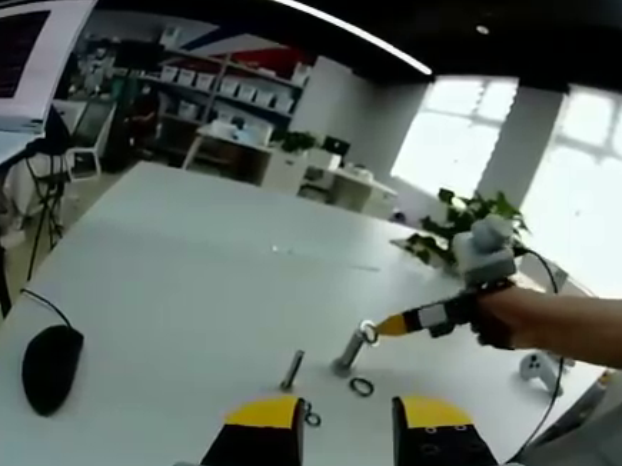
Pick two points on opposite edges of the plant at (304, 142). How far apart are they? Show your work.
Actual size ~ 46.1 cm
Endpoints: (280, 142), (318, 142)
Apparent size = 318 - 280 = 38 px
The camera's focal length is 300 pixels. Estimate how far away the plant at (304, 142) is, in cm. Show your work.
Depth = focal length * actual size / apparent size = 300 * 46.1 / 38 = 363.9 cm
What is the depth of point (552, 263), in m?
2.194
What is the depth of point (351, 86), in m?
5.383
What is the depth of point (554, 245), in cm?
223.5
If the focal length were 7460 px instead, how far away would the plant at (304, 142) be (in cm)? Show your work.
Depth = focal length * actual size / apparent size = 7460 * 46.1 / 38 = 9050.2 cm
